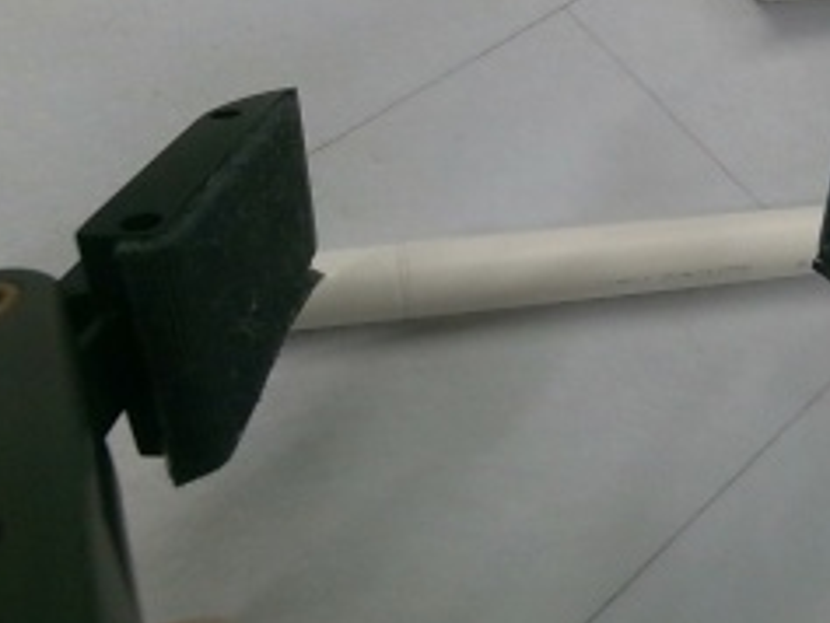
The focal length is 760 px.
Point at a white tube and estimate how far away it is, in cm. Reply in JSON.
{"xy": [429, 278], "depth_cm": 12.8}
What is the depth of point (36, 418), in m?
0.057
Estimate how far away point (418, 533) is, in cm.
11.8
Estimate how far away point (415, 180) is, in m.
0.145
